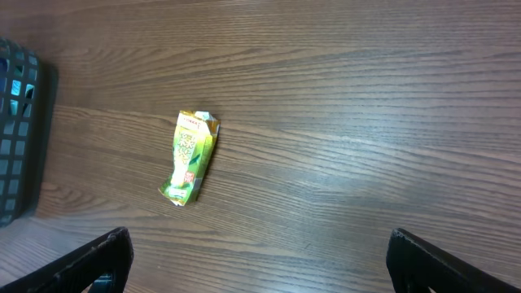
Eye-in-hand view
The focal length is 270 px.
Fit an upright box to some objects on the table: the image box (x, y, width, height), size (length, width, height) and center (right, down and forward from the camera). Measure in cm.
- green juice pouch: [159, 111, 61, 95], [13.6, 5.2, 4.9], [-9.9, 1.8, 39.4] cm

